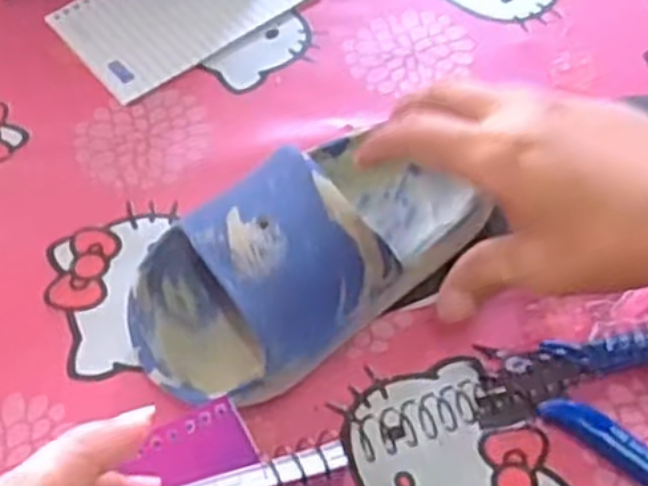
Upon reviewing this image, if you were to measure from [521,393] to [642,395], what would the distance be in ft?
0.170

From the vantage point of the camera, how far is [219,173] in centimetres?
44.5

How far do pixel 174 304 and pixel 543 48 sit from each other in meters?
0.244

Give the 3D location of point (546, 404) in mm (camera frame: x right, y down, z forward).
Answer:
(87, 64, 375)

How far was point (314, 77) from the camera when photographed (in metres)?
0.482

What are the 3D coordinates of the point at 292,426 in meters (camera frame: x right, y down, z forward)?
(-0.013, 0.074, 0.376)

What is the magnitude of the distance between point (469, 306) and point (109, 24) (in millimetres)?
253

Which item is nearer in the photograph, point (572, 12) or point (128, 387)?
point (128, 387)

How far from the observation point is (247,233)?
0.371 metres

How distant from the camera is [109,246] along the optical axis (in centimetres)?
42.0

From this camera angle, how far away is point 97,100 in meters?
0.468

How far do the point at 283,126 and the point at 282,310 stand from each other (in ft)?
0.432

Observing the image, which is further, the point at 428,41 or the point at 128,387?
the point at 428,41

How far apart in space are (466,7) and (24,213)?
26.2 cm

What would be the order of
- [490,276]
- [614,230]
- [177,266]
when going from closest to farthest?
[614,230]
[490,276]
[177,266]

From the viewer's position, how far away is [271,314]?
0.361m

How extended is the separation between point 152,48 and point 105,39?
0.026 meters

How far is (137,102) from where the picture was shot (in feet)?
1.539

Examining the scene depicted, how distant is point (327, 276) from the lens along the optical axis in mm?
364

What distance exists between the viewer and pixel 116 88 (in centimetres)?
47.1

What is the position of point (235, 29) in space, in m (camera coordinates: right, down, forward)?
(-0.048, -0.115, 0.498)

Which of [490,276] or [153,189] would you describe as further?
[153,189]

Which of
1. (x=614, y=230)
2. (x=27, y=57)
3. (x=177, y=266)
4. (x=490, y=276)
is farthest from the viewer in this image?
(x=27, y=57)
